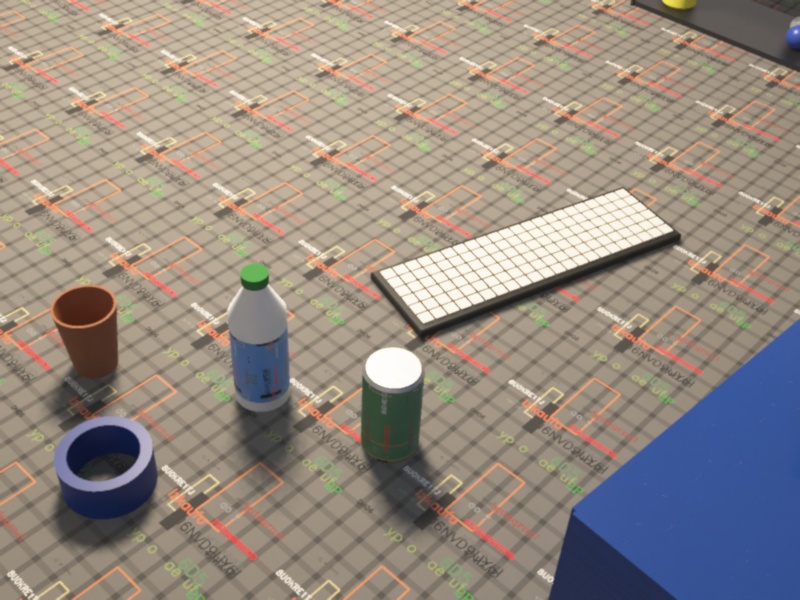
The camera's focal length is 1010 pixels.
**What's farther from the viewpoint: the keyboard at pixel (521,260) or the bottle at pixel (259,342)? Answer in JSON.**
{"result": "keyboard"}

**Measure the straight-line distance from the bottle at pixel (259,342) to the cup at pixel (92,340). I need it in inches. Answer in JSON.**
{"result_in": 8.0}

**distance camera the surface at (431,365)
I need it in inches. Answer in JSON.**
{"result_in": 48.9}

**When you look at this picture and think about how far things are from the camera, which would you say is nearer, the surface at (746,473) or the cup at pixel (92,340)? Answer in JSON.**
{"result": "surface at (746,473)"}

